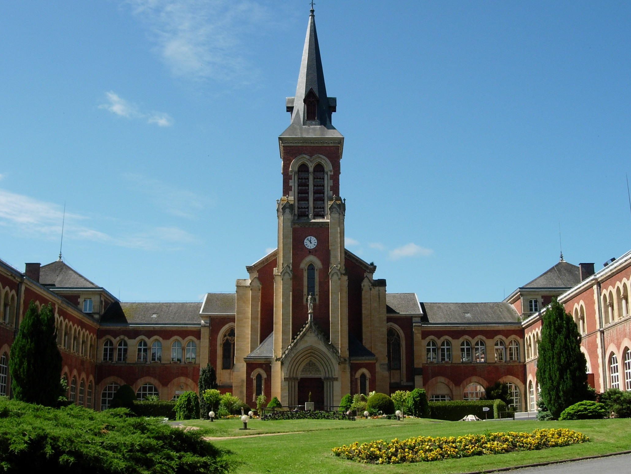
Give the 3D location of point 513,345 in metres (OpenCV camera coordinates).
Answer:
(16.37, 8.92, 61.39)

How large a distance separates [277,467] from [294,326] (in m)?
32.9

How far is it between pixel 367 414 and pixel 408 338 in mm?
20493

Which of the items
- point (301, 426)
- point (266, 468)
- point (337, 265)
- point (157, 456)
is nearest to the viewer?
point (157, 456)

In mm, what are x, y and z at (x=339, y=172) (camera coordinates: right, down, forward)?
(1814, -4797, 55484)

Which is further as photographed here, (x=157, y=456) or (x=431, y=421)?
(x=431, y=421)

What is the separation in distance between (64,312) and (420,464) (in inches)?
1503

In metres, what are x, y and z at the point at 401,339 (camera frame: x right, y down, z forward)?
(6.88, 8.26, 59.90)

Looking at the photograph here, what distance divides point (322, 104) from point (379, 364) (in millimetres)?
20143

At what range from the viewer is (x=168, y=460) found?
13.3m

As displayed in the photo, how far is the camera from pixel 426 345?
6124 centimetres

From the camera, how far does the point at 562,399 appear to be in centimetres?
3405

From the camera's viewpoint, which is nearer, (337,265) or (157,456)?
(157,456)

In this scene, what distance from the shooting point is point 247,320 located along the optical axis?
53.8 metres

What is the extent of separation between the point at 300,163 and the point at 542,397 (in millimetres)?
26569

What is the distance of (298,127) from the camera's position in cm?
5665

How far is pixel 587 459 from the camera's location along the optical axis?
20.3 meters

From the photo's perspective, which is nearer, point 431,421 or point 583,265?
point 431,421

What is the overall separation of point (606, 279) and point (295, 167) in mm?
23542

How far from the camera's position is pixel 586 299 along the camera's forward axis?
46005 mm

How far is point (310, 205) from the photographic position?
54773 millimetres

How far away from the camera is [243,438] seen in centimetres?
2777

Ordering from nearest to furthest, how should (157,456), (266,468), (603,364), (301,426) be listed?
1. (157,456)
2. (266,468)
3. (301,426)
4. (603,364)
